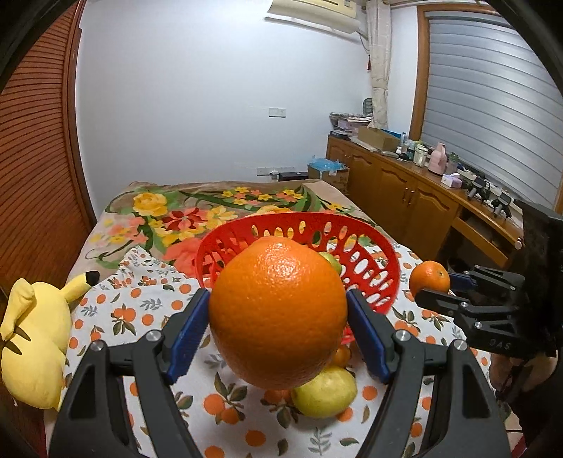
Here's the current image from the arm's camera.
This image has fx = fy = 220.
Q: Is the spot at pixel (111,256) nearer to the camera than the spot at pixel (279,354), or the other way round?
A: the spot at pixel (279,354)
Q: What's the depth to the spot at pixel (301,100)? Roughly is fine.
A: 1.8 m
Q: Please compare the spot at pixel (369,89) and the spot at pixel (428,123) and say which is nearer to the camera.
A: the spot at pixel (428,123)
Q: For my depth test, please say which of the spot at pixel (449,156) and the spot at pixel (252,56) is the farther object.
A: the spot at pixel (252,56)
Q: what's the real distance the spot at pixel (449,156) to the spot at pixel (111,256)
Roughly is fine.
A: 2.1 m
